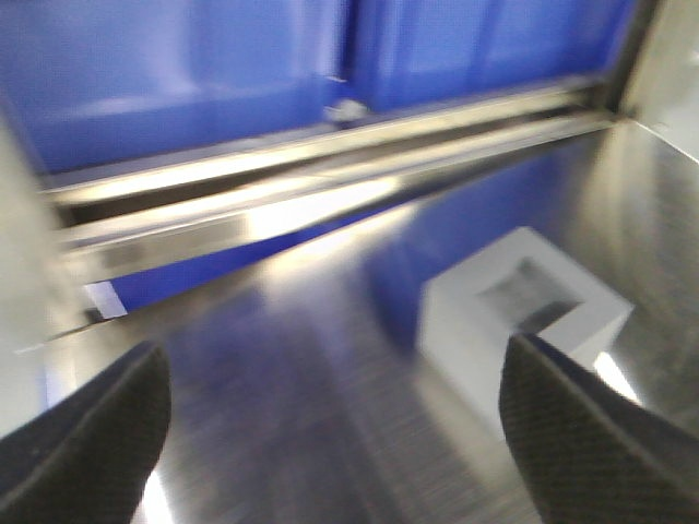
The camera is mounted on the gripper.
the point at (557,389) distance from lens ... 3.8 in
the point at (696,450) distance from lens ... 3.0 in
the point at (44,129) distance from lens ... 16.9 in
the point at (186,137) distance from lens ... 19.3 in
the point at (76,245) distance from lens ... 16.5 in
